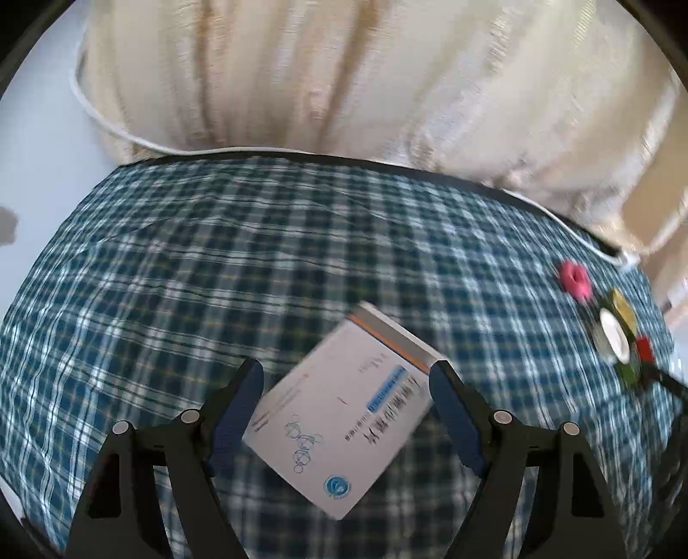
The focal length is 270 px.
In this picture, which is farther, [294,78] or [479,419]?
[294,78]

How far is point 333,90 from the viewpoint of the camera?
25.6 centimetres

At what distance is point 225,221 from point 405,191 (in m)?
0.202

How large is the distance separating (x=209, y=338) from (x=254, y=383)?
0.212 ft

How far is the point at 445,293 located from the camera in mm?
195

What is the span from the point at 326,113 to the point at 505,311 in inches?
12.06

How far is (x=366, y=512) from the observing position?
0.095 m

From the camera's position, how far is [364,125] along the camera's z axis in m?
0.292

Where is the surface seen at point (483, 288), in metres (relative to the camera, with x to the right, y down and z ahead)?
(0.119, -0.002, 0.206)

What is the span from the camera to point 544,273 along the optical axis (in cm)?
24.0

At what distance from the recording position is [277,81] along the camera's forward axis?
0.231 meters

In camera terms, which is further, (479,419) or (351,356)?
(351,356)

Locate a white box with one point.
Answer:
(344, 413)

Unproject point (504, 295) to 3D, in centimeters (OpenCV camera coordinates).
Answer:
(14.2, 0.4, 20.5)

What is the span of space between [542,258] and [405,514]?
1.026 feet

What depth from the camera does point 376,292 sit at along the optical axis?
185 mm

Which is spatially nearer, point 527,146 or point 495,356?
point 495,356

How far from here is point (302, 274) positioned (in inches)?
7.33
